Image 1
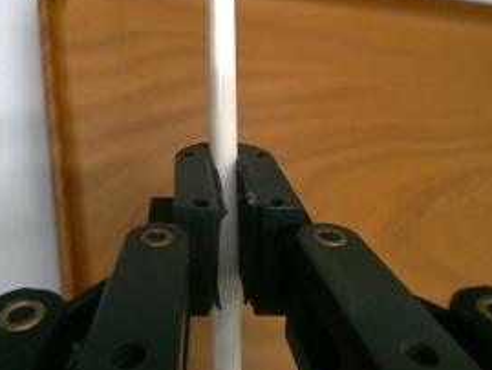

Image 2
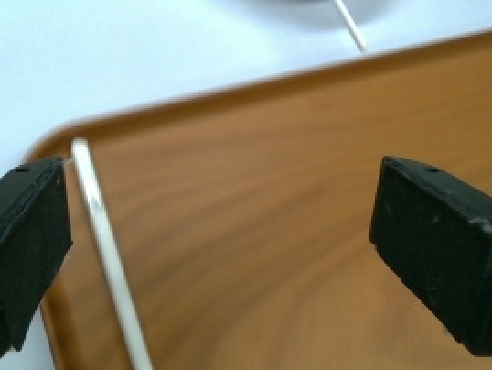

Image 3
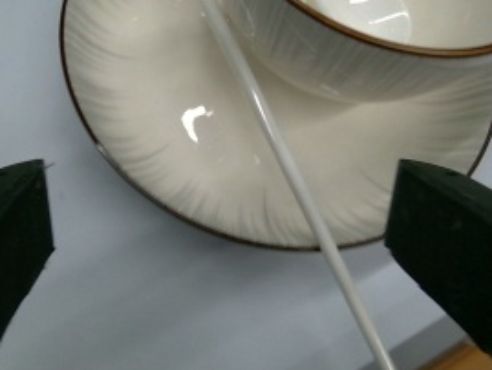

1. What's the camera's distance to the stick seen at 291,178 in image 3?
About 7 in.
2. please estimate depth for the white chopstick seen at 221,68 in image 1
About 4 in.
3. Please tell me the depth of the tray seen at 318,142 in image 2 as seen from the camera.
About 8 in.
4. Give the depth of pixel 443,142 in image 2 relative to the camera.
About 9 in.
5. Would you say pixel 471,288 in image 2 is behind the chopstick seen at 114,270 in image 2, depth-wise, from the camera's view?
No.
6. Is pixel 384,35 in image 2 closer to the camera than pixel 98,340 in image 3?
No.
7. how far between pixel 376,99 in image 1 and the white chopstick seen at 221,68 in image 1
About 5 in.
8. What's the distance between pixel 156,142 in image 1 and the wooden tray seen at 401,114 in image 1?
About 5 in.
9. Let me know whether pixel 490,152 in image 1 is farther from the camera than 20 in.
No.
